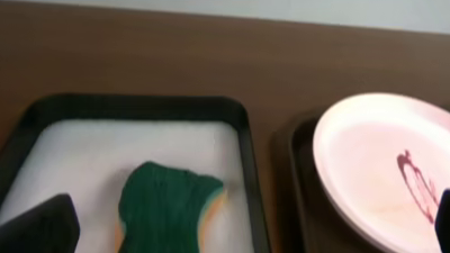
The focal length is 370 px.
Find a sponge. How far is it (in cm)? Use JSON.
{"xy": [172, 198], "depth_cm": 25.5}
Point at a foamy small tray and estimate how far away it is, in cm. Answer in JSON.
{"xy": [87, 136], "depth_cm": 32.5}
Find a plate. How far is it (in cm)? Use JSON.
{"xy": [399, 151], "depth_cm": 35.9}
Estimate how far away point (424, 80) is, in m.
0.519
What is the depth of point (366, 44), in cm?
59.4
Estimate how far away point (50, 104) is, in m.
0.343
